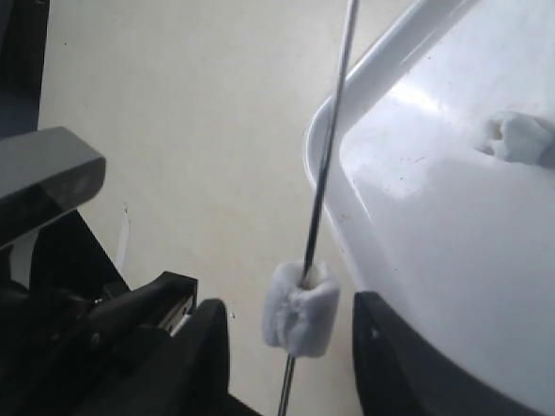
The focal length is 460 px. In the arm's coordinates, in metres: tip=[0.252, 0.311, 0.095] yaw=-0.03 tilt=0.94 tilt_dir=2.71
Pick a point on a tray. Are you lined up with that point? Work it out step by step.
Tray: pixel (465, 237)
Where the gripper would land if lowered vertically: (490, 287)
Offset right in the picture ≈ -0.012 m
Offset up in the picture ≈ 0.020 m
Picture right, in the arm's axes = (cos(yaw), sin(yaw)) = (cos(-0.03), sin(-0.03)) = (1.000, -0.030)
Picture up, in the arm's axes = (-sin(yaw), cos(yaw)) = (0.030, 1.000)
Move = offset right · picture right + offset up · picture up = -0.012 · (1.000, -0.030) + 0.020 · (0.030, 1.000) = (-0.011, 0.020) m
Target = tip + move = (0.252, 0.311) + (-0.011, 0.020) = (0.241, 0.331) m
Distance to move = √((-0.011)² + 0.020²) = 0.023 m
Lined up (within 0.02 m)? 0.023 ≥ 0.02, so no
